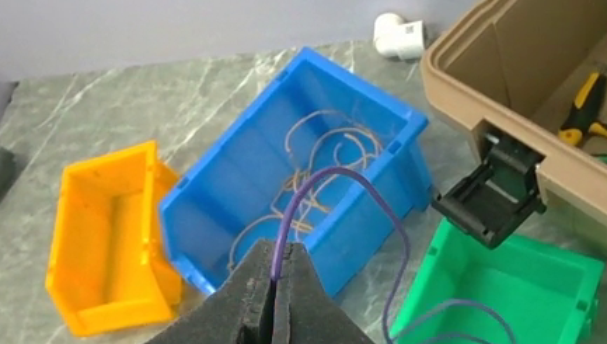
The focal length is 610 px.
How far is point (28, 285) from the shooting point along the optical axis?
0.720m

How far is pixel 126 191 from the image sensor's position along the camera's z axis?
0.707 metres

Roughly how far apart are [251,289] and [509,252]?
395 millimetres

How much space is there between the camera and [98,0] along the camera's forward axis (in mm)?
742

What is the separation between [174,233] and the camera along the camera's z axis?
57.0 centimetres

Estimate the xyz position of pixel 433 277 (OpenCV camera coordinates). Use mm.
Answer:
(101, 81, 470)

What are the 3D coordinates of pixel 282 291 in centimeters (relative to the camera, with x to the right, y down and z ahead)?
(-0.4, 2.1, 10.6)

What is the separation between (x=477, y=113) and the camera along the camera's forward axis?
15.81 inches

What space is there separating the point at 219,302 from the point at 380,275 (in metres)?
0.474

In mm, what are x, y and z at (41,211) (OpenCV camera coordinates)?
(-334, 50, 771)

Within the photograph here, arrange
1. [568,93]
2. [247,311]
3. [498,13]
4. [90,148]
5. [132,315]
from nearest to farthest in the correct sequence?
[247,311]
[498,13]
[568,93]
[132,315]
[90,148]

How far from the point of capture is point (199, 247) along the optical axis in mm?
602

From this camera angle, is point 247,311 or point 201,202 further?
point 201,202

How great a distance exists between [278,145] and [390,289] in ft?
0.575

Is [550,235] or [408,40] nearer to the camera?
[550,235]

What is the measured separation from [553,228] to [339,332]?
0.485 m

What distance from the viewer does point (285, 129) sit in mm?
598

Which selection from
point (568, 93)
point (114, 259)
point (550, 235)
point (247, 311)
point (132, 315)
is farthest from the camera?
point (114, 259)

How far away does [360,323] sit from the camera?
1.794 feet

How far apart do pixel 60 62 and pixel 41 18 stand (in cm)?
9.1

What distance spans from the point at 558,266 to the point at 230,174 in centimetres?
29.8

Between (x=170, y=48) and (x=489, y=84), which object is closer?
(x=489, y=84)

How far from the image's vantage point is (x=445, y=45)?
17.27 inches
